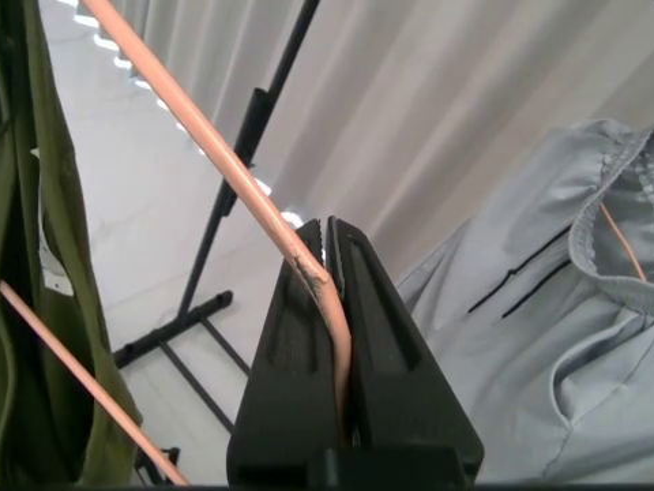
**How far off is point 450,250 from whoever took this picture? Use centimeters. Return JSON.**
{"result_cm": 78.0}

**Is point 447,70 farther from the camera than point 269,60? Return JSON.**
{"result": false}

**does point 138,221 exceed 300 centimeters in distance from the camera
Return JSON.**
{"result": false}

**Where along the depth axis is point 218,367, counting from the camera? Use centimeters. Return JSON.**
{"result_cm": 118.1}

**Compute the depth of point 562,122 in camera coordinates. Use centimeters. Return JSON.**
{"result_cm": 106.7}

